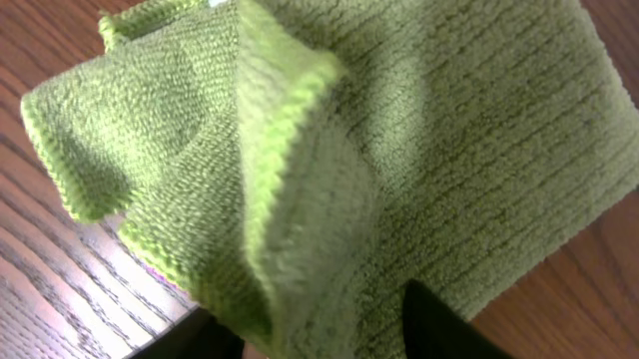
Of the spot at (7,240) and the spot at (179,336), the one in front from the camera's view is the spot at (179,336).
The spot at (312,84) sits 7.2 centimeters from the camera.
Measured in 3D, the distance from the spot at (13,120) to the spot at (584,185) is 23.9 centimeters.
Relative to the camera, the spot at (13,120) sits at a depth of 15.4 centimeters.
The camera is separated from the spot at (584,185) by 10.0 centimeters.
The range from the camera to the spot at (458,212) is 9.6 centimeters.
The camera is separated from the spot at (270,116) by 7.2 centimeters.
